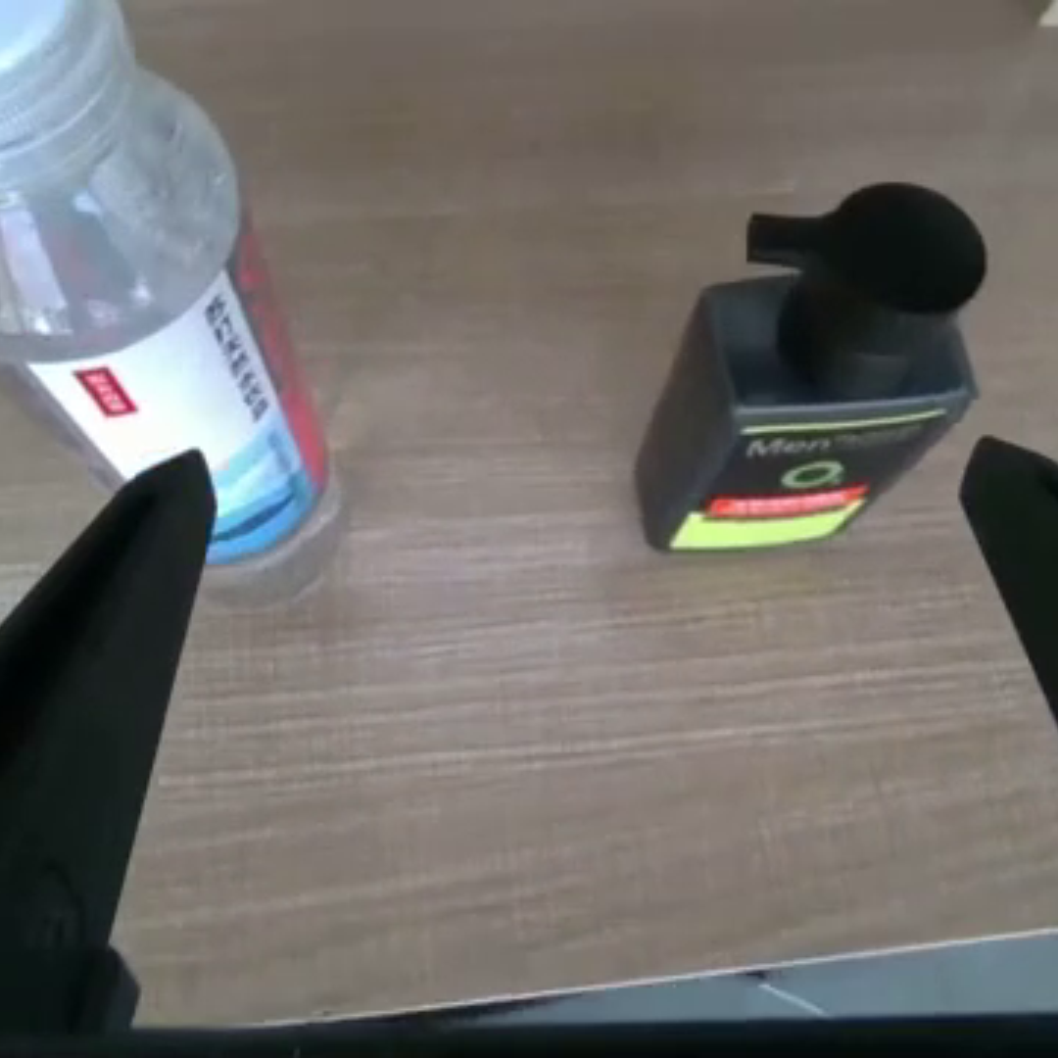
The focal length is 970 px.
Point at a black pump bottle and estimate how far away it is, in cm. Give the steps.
Location: (809, 415)
Opposite edges: (689, 328), (946, 431)
Apparent size = √((946 − 689)² + (431 − 328)²) = 277 px
True size ≈ 7.2 cm
Distance = focal length × true size / apparent size = 970 × 7.2 / 277 = 25.2 cm
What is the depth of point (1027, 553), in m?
0.108
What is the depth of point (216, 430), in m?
0.196
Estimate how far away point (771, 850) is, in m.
0.295
